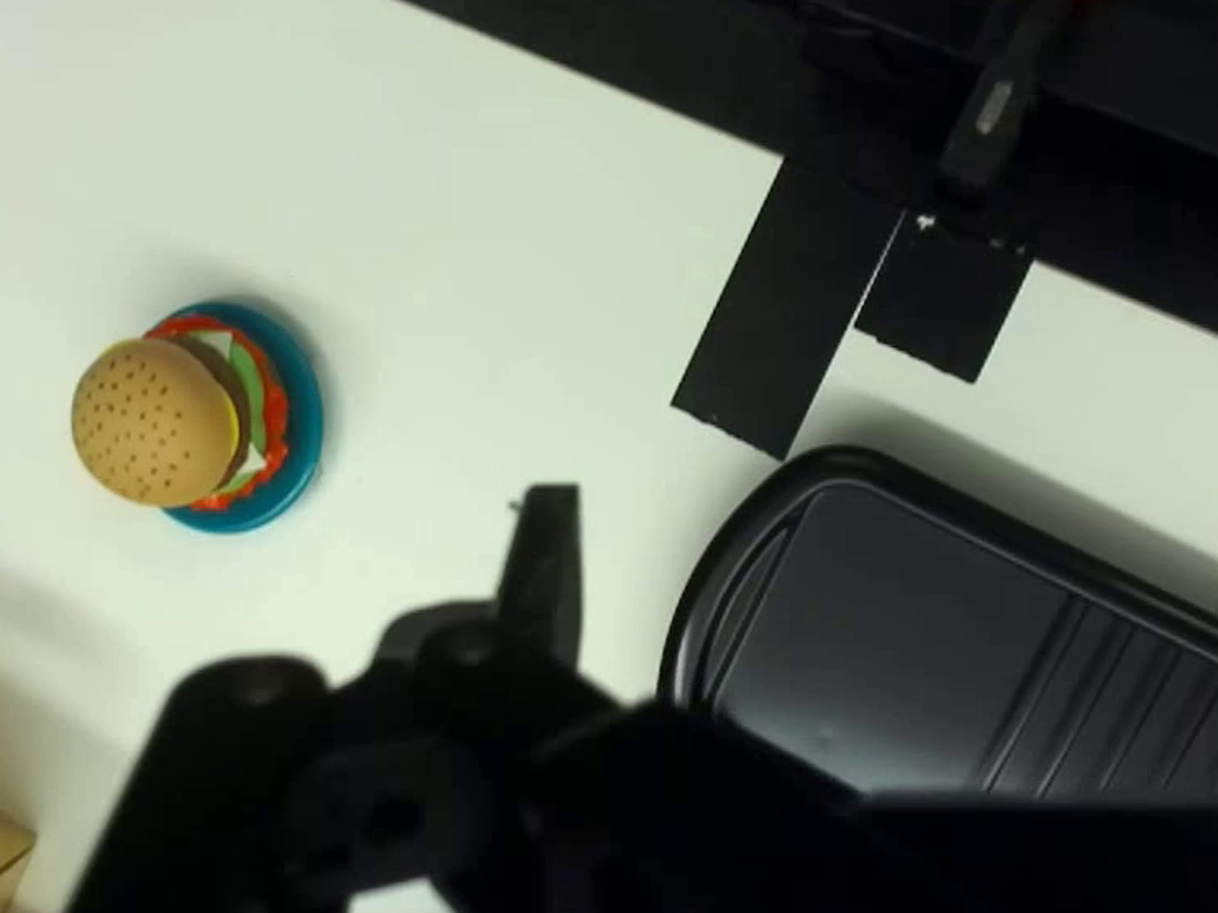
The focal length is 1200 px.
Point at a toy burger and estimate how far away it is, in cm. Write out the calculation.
Pixel: (199, 425)
Opposite edges: (93, 362), (317, 459)
Apparent span = sqrt((317 - 93)**2 + (459 - 362)**2) = 244 px
True span ~ 9.7 cm
Distance from the camera = focal length * true span / apparent span = 1200 * 9.7 / 244 = 47.7 cm
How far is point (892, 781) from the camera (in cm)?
46.7
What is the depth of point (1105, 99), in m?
0.43
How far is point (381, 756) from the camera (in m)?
0.11
